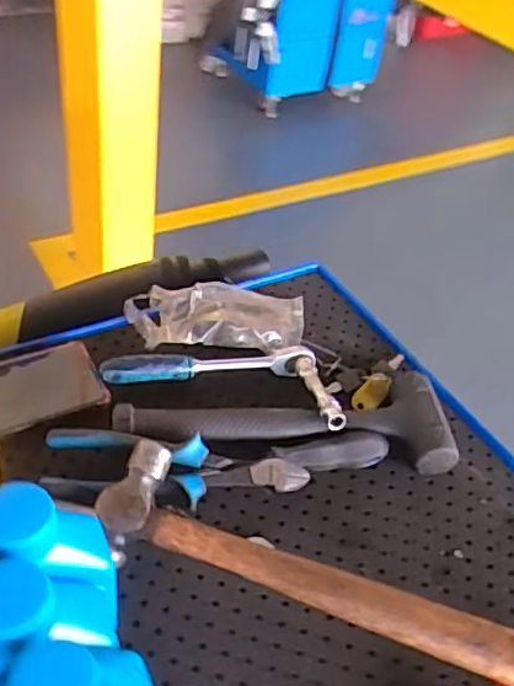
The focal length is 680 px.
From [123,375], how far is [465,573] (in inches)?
12.44

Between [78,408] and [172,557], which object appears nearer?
[172,557]

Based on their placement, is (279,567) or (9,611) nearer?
(9,611)

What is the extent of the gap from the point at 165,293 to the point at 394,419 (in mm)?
258

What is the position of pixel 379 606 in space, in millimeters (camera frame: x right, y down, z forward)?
(75, 163, 419)

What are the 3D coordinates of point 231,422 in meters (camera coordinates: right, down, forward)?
(-0.022, 0.067, 0.563)

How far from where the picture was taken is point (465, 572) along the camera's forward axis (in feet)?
1.682

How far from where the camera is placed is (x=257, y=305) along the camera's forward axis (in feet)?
2.209

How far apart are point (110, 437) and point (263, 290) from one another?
0.265 m

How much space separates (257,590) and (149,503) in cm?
9.8

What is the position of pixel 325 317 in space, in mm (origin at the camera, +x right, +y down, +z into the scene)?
(65, -23, 684)

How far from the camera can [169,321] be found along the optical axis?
65.4 cm

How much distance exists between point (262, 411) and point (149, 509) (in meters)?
0.142

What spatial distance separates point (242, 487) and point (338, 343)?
0.680 ft

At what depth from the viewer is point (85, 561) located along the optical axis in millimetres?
377

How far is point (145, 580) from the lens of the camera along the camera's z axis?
468mm

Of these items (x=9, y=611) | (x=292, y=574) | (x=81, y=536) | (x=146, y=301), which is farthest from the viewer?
(x=146, y=301)

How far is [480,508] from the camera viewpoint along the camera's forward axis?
21.84 inches

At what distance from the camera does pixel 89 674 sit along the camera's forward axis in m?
0.289

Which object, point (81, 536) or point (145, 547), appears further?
point (145, 547)

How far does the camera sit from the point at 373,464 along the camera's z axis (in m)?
0.566

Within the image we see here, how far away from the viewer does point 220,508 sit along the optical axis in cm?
52.3

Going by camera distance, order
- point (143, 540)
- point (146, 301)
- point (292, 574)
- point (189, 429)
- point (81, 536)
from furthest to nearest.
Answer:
point (146, 301)
point (189, 429)
point (143, 540)
point (292, 574)
point (81, 536)
